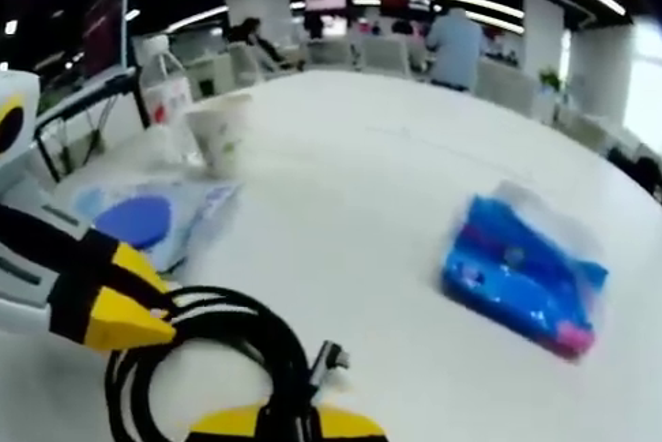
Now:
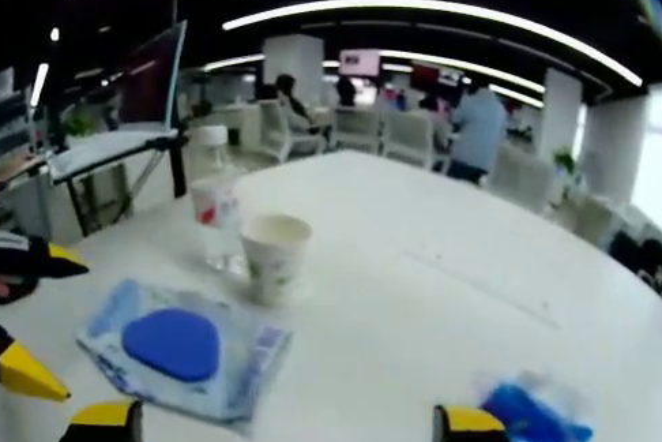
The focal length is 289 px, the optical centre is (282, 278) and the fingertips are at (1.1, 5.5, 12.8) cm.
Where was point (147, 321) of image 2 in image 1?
[109, 213]
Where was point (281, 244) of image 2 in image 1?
[221, 110]
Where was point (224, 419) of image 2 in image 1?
[167, 270]
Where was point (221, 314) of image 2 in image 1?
[173, 190]
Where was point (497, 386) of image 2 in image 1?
[472, 201]
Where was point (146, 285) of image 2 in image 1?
[109, 189]
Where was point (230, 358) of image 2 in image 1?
[179, 220]
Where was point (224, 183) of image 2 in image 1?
[171, 84]
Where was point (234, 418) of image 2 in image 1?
[175, 264]
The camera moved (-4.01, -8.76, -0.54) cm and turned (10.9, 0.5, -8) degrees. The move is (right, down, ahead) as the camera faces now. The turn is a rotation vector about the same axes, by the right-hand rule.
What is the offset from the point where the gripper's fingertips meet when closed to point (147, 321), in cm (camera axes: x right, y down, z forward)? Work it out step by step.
Match in image 1: (109, 213)
Lens distortion: too large to triangulate
Depth by eye ≈ 27.8 cm
Right of the camera ≈ -14.1 cm
Down from the camera ≈ 4.4 cm
From the fingertips = (right, down, depth) − fingertips = (-14.1, 4.4, 27.8) − (1.1, 5.5, 12.8) = (-15.2, -1.1, 15.0) cm
Would the fingertips close on that exact spot? no
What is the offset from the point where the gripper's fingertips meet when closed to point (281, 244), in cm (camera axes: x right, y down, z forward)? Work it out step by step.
Match in image 1: (221, 110)
Lens distortion: too large to triangulate
Depth by eye ≈ 26.4 cm
Right of the camera = (x − centre x) × depth ÷ focal length = (281 − 282) × 26.4 ÷ 289 = -0.1 cm
Down from the camera = (y − centre y) × depth ÷ focal length = (244 − 278) × 26.4 ÷ 289 = -3.1 cm
From the fingertips = (right, down, depth) − fingertips = (-0.1, -3.1, 26.4) − (1.1, 5.5, 12.8) = (-1.2, -8.6, 13.6) cm
Would the fingertips close on that exact spot? no
